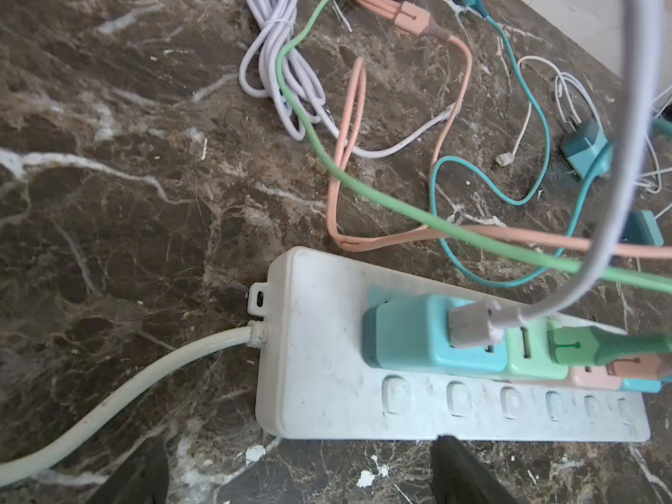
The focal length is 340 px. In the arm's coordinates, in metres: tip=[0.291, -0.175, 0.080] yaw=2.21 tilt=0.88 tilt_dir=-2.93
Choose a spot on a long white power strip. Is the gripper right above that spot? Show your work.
Long white power strip: at (324, 395)
Where the gripper would land: (224, 431)
Offset right in the picture ≈ 0.032 m
Offset up in the picture ≈ 0.014 m
Picture right, in the arm's axes = (cos(yaw), sin(yaw)) = (cos(2.21), sin(2.21)) = (-0.597, 0.803)
Picture up, in the arm's axes = (-sin(yaw), cos(yaw)) = (-0.803, -0.597)
Move = offset right × picture right + offset up × picture up = 0.032 × (-0.597, 0.803) + 0.014 × (-0.803, -0.597) = (-0.030, 0.017) m
Target = tip + move = (0.291, -0.175) + (-0.030, 0.017) = (0.261, -0.158) m
Length of the move = √((-0.030)² + 0.017²) = 0.034 m
Lined up (within 0.02 m)? 0.034 ≥ 0.02, so no
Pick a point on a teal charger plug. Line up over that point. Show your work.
Teal charger plug: at (405, 325)
Where the gripper would land: (224, 431)
Offset right in the picture ≈ 0.051 m
Offset up in the picture ≈ 0.039 m
Picture right, in the arm's axes = (cos(yaw), sin(yaw)) = (cos(2.21), sin(2.21)) = (-0.597, 0.803)
Picture up, in the arm's axes = (-sin(yaw), cos(yaw)) = (-0.803, -0.597)
Move = offset right × picture right + offset up × picture up = 0.051 × (-0.597, 0.803) + 0.039 × (-0.803, -0.597) = (-0.062, 0.018) m
Target = tip + move = (0.291, -0.175) + (-0.062, 0.018) = (0.229, -0.157) m
Length of the move = √((-0.062)² + 0.018²) = 0.065 m
Already lined up (within 0.02 m)? 0.065 ≥ 0.02, so no
